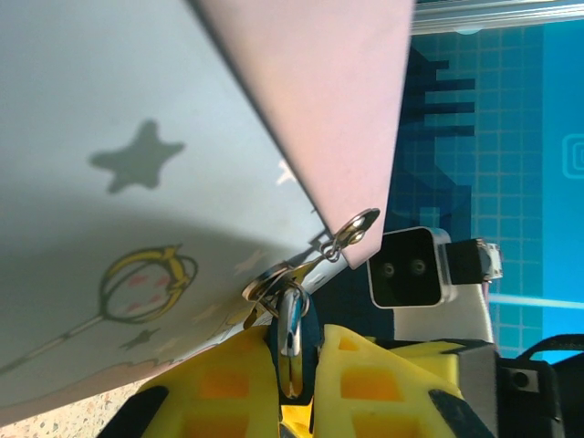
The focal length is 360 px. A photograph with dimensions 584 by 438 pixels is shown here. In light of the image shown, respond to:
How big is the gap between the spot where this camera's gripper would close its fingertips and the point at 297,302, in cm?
2.7

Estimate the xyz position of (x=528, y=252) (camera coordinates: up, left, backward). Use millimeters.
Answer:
(-57, -398, -591)

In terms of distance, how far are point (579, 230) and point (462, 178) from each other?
0.199 m

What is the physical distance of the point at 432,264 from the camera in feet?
0.607

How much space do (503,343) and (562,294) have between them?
124mm

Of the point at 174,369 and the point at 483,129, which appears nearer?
the point at 174,369

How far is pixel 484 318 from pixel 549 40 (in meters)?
0.664

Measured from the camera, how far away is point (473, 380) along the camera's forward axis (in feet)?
0.391

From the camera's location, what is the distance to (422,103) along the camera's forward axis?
2.160ft

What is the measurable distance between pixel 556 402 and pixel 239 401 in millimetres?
148

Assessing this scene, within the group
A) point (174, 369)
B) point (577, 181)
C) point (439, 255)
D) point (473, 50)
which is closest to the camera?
point (174, 369)

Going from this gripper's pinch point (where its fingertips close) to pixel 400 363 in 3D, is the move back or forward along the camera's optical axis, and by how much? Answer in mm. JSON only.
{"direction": "back", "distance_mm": 22}

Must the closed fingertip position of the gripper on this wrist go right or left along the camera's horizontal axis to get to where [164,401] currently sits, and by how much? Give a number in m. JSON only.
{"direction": "left", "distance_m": 0.022}

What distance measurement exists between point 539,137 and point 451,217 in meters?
0.200

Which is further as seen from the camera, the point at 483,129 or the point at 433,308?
the point at 483,129

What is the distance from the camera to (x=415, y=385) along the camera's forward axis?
2.48 inches

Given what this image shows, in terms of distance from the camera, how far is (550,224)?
0.587m

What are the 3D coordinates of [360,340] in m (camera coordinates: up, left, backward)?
(-0.028, -0.016, -0.082)

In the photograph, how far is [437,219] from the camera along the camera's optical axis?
0.634m

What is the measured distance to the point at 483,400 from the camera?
0.122m

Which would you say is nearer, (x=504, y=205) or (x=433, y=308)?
(x=433, y=308)

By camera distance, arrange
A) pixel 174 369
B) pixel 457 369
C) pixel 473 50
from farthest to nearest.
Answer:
pixel 473 50, pixel 457 369, pixel 174 369

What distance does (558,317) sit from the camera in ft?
1.873

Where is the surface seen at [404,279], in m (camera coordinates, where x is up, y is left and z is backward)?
(-0.033, -0.061, -0.192)

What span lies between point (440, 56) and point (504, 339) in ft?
1.695

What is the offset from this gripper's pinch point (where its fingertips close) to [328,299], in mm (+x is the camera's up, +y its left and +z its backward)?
(-119, -67, -578)

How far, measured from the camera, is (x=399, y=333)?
0.645 ft
